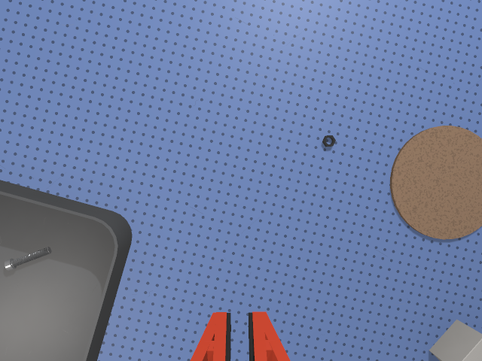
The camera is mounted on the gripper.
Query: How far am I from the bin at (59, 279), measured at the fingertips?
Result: Around 269 mm, I'd say.
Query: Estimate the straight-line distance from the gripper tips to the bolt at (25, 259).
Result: The gap is 273 mm.
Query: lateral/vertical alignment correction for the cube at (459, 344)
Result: It needs 190 mm to the right and 197 mm down.
